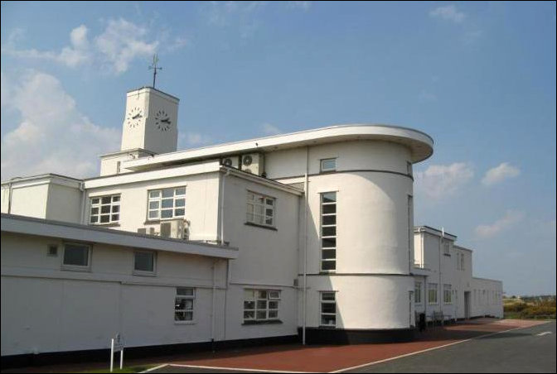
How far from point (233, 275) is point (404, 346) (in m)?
7.13

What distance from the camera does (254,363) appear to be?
16.6m

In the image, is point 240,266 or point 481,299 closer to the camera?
point 240,266

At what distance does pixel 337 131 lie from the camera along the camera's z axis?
24.8 metres

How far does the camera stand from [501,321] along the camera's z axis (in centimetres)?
4266

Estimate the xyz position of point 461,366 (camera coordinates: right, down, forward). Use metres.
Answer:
(4.73, 4.64, 15.22)

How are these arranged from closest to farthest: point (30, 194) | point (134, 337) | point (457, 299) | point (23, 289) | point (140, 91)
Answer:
point (23, 289)
point (134, 337)
point (30, 194)
point (140, 91)
point (457, 299)

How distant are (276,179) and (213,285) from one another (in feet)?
24.7

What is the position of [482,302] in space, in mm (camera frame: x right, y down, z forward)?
(17925, 10144, 51594)

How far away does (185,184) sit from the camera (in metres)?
22.6

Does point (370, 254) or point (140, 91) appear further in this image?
point (140, 91)

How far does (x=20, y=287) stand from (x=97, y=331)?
273 centimetres

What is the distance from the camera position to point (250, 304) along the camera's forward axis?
891 inches

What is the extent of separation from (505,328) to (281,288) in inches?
610

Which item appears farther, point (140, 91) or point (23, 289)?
point (140, 91)

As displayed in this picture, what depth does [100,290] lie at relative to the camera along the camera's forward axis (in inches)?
659

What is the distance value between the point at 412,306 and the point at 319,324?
437 cm

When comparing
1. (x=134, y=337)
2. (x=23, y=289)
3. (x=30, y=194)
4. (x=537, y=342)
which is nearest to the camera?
(x=23, y=289)

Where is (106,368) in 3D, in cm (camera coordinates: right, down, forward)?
(-439, 465, 1502)

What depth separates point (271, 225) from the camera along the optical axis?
24547mm

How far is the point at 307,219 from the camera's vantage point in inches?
1027

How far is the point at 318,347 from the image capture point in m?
23.2

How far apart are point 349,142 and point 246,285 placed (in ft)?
25.5
